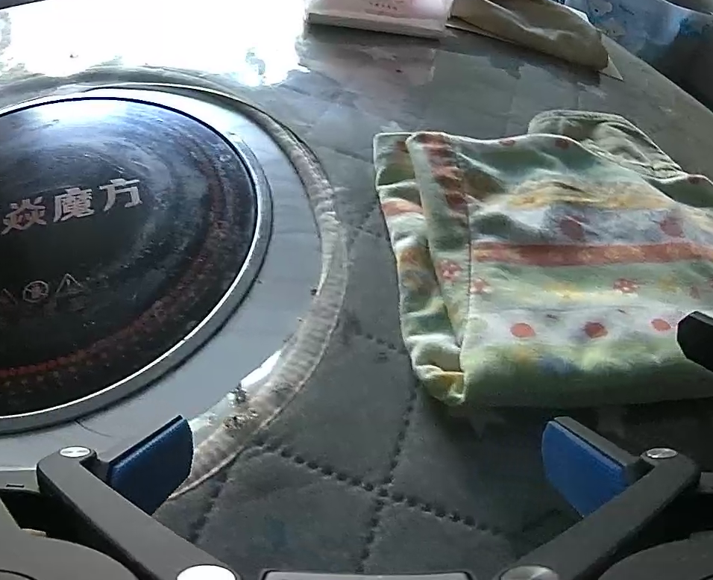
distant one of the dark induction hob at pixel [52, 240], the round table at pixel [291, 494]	The dark induction hob.
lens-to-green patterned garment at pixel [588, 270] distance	239mm.
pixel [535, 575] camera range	61mm.
